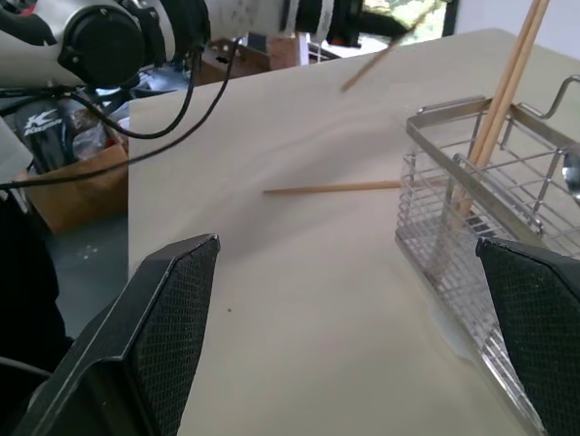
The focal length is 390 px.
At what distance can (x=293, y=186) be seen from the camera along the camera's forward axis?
45.8cm

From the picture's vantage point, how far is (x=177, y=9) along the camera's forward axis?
0.31 meters

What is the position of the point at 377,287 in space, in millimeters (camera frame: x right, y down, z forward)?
(77, 61, 338)

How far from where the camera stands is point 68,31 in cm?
27.6

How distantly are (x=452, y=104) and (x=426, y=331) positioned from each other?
0.575 feet

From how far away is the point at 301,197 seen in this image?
0.44 meters

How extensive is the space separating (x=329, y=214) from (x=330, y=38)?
0.18 m

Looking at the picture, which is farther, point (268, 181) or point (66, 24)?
point (268, 181)

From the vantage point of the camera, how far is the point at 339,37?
0.39m

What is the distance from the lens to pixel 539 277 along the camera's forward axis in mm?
75

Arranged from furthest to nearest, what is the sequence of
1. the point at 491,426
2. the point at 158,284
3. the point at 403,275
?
the point at 403,275 → the point at 491,426 → the point at 158,284

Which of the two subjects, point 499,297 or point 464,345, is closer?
point 499,297

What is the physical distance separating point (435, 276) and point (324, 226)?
12.5 cm

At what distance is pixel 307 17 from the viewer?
36.6 cm

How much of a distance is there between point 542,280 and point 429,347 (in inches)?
9.49

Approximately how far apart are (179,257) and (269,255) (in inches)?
11.82

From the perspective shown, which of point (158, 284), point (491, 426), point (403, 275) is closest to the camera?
point (158, 284)

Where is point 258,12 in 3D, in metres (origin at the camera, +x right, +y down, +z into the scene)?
(-0.029, -0.189, 0.355)

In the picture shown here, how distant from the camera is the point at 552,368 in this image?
7.0 cm

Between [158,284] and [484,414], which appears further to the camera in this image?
[484,414]

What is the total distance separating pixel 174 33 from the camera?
0.32m

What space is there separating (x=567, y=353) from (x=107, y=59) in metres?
0.33

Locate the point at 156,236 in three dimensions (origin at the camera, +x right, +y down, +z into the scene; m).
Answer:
(-0.144, 0.020, 0.415)
